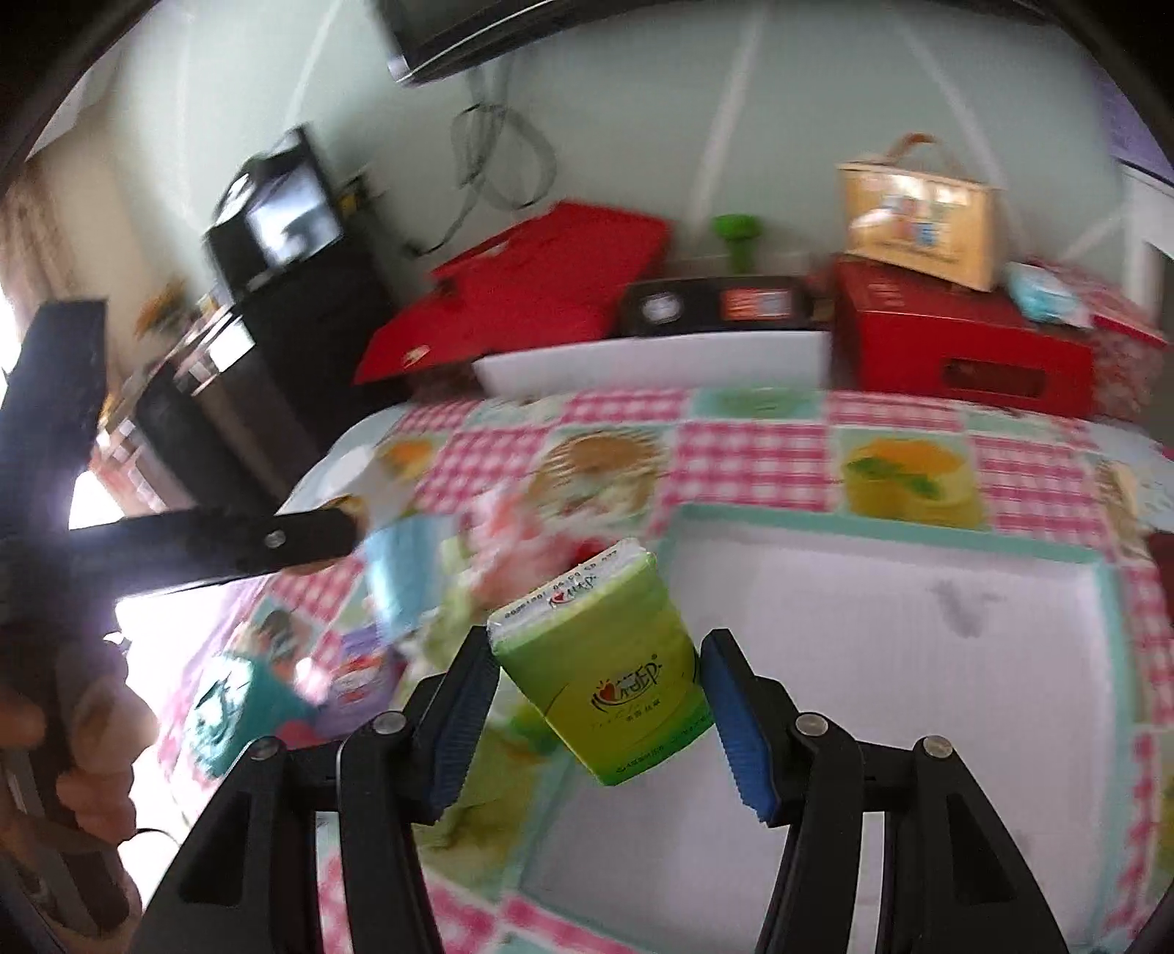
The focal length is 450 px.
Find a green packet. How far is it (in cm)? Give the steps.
Location: (596, 647)
Opposite edges: (538, 709), (684, 627)
Apparent size = sqrt((684 - 538)^2 + (709 - 627)^2) = 167 px
Physical size: about 4.3 cm
Distance from the camera = focal length * physical size / apparent size = 450 * 4.3 / 167 = 11.6 cm
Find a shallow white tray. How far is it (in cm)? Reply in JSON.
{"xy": [899, 630], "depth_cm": 19.5}
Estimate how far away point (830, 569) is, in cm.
23.4
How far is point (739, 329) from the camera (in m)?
0.395
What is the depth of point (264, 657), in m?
0.317
